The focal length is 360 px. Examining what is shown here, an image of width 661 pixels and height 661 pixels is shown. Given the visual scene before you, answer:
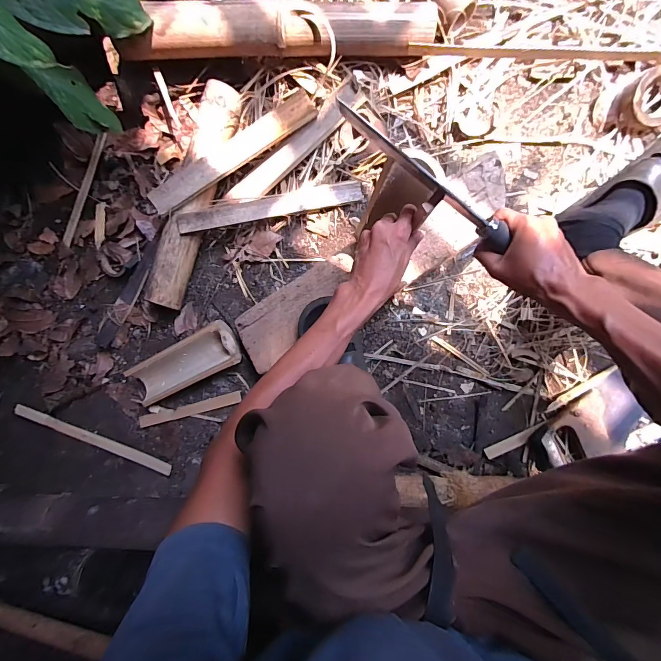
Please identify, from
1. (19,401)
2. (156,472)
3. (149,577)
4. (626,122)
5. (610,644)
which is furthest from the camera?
(19,401)

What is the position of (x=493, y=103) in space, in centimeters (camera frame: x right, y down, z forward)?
(30.1, -41.8, 67.2)

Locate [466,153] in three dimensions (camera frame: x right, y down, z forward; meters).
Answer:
(0.253, -0.330, 0.679)

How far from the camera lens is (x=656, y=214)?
55.0cm

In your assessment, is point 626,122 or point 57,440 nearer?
point 626,122

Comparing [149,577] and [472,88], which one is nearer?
[149,577]

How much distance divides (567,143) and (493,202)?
19.2 centimetres

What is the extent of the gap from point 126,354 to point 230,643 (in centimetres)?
68.9

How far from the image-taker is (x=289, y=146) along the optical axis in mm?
698

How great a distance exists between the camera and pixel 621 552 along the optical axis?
1.221 feet

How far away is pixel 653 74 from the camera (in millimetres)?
585

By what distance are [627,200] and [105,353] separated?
3.270 ft

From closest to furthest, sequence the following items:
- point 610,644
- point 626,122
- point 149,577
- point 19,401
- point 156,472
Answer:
point 149,577
point 610,644
point 626,122
point 156,472
point 19,401

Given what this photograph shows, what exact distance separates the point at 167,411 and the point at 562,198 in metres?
0.860

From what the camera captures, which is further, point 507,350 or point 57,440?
point 57,440

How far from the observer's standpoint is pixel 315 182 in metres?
0.698

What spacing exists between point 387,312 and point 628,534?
17.78 inches

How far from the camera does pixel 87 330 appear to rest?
2.708ft

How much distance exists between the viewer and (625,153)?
0.635m

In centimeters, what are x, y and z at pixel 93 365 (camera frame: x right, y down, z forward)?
(-52.3, 7.7, 80.7)

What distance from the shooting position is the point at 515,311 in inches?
25.89

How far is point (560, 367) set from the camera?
658 mm

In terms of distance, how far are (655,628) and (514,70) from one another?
817mm
